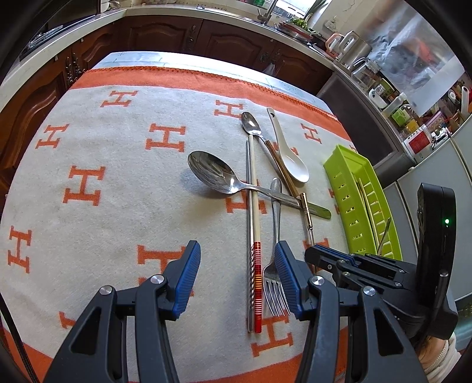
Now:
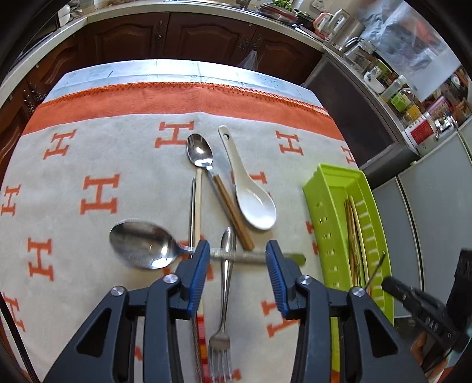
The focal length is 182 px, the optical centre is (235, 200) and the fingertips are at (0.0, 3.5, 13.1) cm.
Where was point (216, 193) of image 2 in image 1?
[265, 153]
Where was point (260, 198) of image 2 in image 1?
[296, 163]
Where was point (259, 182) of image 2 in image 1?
[294, 153]
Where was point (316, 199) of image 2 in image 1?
[334, 172]
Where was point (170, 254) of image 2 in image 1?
[236, 185]
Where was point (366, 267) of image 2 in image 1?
[376, 234]
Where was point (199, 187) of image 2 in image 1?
[252, 147]
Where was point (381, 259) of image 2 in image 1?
[388, 224]
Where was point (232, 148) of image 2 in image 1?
[277, 126]
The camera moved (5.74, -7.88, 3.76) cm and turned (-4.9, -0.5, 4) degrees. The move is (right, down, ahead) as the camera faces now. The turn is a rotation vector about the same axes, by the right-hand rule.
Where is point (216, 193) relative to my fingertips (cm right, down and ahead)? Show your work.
Same point in image 1: (265, 153)
Lens distortion: small
Corrected for the turn = (265, 153) rotated by (4.9, 0.5, -4) degrees = (263, 134)
Disparity in y = 134 - 193 = -59 px
Pixels from centre = 134 - 200 = -66 px
Depth = (focal length · move down - pixels from centre · move ahead) / disparity = (182 · (-7.88) - (-66) · 3.76) / (-59) = (-1434.16 - (-248.16)) / (-59) = -1186 / (-59) = 20.1 cm
Right of the camera = (x - centre x) · depth / focal length = (216 - 235) · 20.1 / 182 = -2.1 cm
Down from the camera = (y - centre y) · depth / focal length = (193 - 200) · 20.1 / 182 = -0.8 cm
Offset = (right, down, depth) - fingertips = (-2.1, -0.8, 20.1) - (0.0, 3.5, 13.1) = (-2.1, -4.3, 7.0) cm
Between the fingers? no
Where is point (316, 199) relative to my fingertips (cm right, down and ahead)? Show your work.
Same point in image 1: (334, 172)
Lens distortion: too large to triangulate
Depth by eye ≈ 21.4 cm
Right of the camera ≈ 10.2 cm
Down from the camera ≈ -0.1 cm
Offset = (right, down, depth) - fingertips = (10.2, -0.1, 21.4) - (0.0, 3.5, 13.1) = (10.2, -3.6, 8.3) cm
Between the fingers? no
